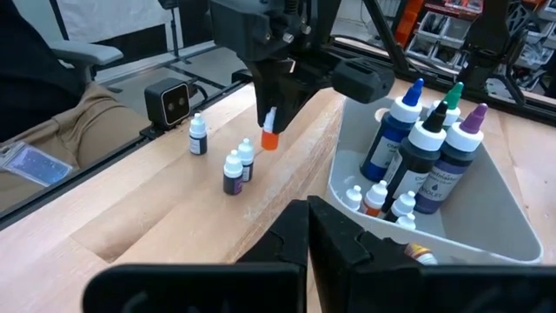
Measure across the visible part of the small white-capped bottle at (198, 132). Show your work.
Real size ≈ 4.7 cm
Edges: (198, 113), (198, 154)
Size in pixels = 154 − 113 = 41 px
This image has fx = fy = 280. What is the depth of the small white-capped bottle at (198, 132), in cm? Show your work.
Distance from the camera = focal length × real size / size in pixels = 280 × 4.7 / 41 = 32.1 cm
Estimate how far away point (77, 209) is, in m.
0.240
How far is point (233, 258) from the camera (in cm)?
22.8
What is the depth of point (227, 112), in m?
0.400
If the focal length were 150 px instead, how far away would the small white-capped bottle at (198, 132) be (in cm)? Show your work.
Distance from the camera = focal length × real size / size in pixels = 150 × 4.7 / 41 = 17.2 cm
